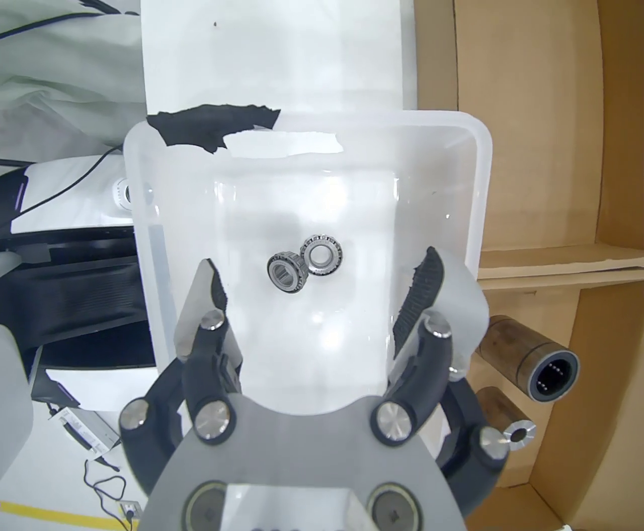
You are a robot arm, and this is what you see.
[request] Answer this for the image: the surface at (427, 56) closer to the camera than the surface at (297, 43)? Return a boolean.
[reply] True
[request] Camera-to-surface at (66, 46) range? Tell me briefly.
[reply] The surface at (66, 46) sits about 29.1 cm away.
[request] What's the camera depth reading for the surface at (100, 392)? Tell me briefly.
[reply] Approximately 51.5 cm.
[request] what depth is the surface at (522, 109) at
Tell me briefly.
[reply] I'd estimate 20.2 cm.
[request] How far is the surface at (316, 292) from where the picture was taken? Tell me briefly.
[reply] Maybe 23.7 cm.
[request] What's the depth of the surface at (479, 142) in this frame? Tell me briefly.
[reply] 12.3 cm or so.
